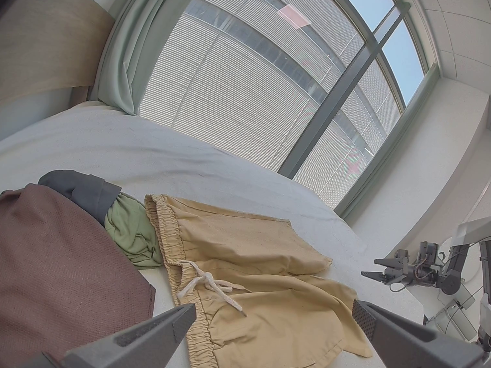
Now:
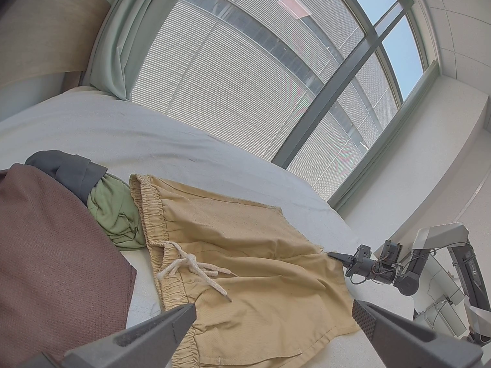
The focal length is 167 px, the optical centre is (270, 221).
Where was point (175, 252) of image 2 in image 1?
[192, 271]
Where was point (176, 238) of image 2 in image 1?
[192, 256]
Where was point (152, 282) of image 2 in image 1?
[170, 300]
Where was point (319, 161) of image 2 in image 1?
[325, 169]
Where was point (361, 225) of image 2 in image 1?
[369, 232]
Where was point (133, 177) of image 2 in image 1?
[148, 197]
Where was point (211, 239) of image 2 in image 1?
[226, 257]
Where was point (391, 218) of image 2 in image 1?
[399, 223]
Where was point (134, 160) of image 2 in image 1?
[146, 177]
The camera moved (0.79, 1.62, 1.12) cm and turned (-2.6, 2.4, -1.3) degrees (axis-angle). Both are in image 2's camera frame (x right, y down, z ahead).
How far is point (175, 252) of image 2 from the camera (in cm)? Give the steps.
Match in image 1: (192, 271)
Lens distortion: too large to triangulate
Depth by eye ≈ 20.5 cm
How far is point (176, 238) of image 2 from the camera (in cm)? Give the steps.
Match in image 1: (192, 256)
Lens distortion: too large to triangulate
Depth by eye ≈ 22.3 cm
